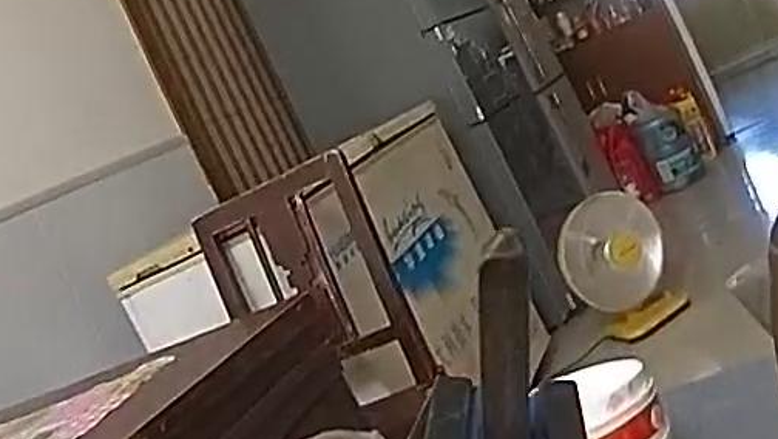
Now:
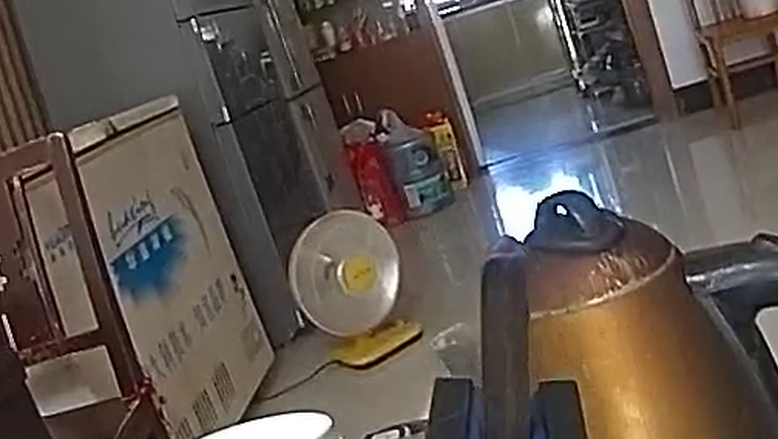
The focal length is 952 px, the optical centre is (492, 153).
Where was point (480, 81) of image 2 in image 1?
[716, 51]
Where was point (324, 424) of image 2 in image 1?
[636, 366]
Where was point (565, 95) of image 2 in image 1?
out of view
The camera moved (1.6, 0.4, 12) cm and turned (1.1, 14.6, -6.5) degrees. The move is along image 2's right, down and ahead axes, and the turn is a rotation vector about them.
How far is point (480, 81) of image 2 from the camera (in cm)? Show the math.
In image 1: (716, 51)
Lens distortion: small
Corrected for the turn = (716, 51) rotated by (-1.1, -14.6, 6.5) degrees = (478, 84)
Disparity in y = 84 − 81 = 3 px, too small to triangulate
Depth ≈ 505.7 cm
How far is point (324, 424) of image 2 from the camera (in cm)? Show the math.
In image 1: (636, 366)
Lens distortion: too large to triangulate
Depth ≈ 58.9 cm
